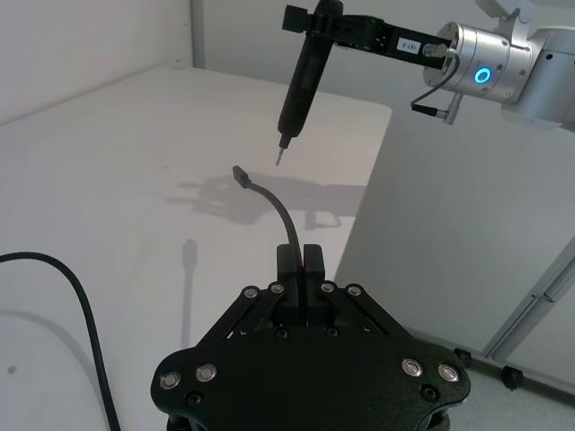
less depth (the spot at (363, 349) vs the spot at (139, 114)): the spot at (363, 349)
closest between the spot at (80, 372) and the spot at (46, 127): the spot at (80, 372)
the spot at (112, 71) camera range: 64.3 cm
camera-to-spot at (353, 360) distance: 9.9 cm
